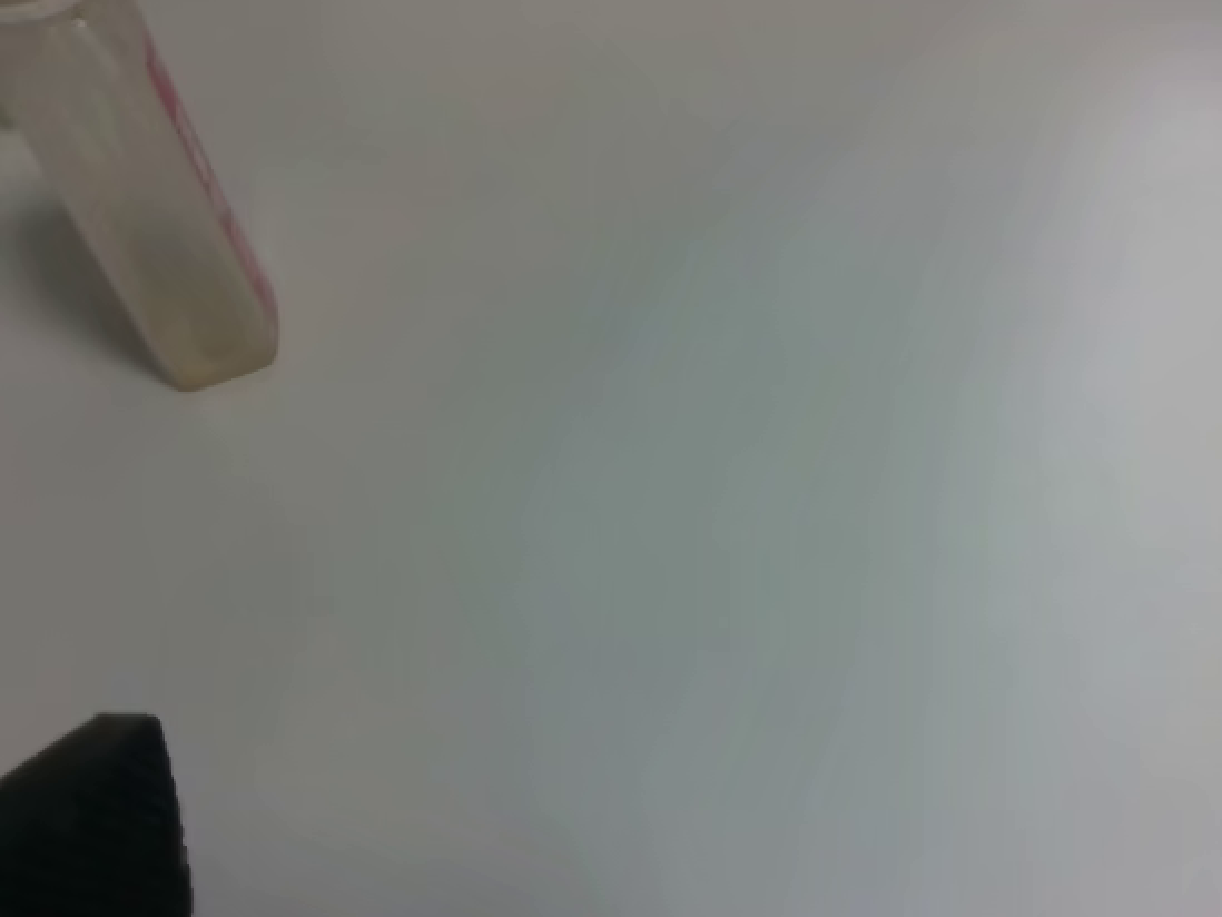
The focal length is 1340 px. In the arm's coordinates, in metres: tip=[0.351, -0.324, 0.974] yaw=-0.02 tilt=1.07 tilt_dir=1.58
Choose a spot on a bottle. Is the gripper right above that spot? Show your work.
Bottle: at (152, 201)
Going straight down, the gripper lands: below the image
Error right in the image ≈ -0.164 m
Error up in the image ≈ 0.251 m
Image right, in the arm's axes = (cos(yaw), sin(yaw)) = (cos(-0.02), sin(-0.02)) = (1.000, -0.020)
Image up, in the arm's axes = (-sin(yaw), cos(yaw)) = (0.020, 1.000)
Move = error right · image right + error up · image up = -0.164 · (1.000, -0.020) + 0.251 · (0.020, 1.000) = (-0.159, 0.254) m
Goal = tip + move = (0.351, -0.324) + (-0.159, 0.254) = (0.192, -0.070) m
Distance to move = √((-0.159)² + 0.254²) = 0.300 m
Lined up (within 0.02 m)? 0.300 ≥ 0.02, so no
